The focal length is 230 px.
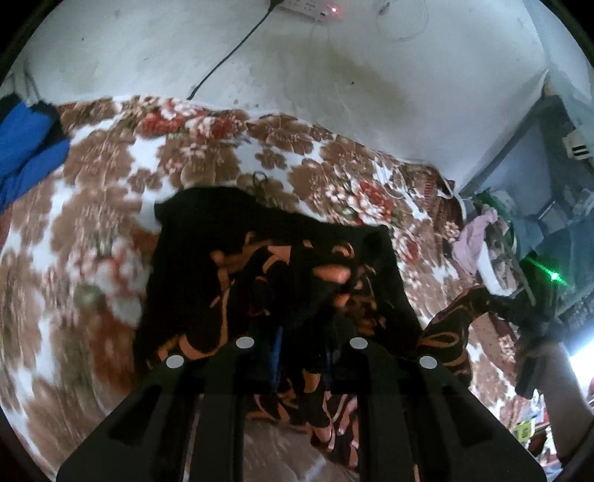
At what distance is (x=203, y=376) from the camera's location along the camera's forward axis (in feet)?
0.209

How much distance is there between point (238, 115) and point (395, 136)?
1.887ft

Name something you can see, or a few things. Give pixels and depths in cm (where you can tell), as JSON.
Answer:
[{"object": "black cable", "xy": [228, 57]}, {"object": "floral bedspread", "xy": [111, 177], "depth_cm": 34.1}, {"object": "white wall", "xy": [334, 66], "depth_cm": 51.1}, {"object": "blue jacket", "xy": [26, 148]}]

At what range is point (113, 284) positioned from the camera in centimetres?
25.3

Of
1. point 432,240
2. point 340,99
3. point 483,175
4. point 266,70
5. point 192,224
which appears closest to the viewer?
point 192,224

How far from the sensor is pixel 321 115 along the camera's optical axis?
64.9cm

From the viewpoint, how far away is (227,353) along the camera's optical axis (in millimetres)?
76

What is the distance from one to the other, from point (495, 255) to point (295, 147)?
1091 mm

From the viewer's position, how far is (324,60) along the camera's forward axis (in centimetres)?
49.2

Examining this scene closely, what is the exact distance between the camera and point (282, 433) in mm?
230

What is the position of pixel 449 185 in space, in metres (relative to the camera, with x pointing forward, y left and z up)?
(0.875, -0.698, 0.277)

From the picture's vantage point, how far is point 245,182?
0.512 meters

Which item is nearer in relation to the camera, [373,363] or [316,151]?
[373,363]

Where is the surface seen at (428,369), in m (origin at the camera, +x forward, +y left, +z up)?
(0.063, -0.046, -0.045)

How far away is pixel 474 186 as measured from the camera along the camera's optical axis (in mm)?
1006

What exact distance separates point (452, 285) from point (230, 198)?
77.7cm

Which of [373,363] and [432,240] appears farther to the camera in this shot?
[432,240]

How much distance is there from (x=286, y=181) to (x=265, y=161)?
77mm
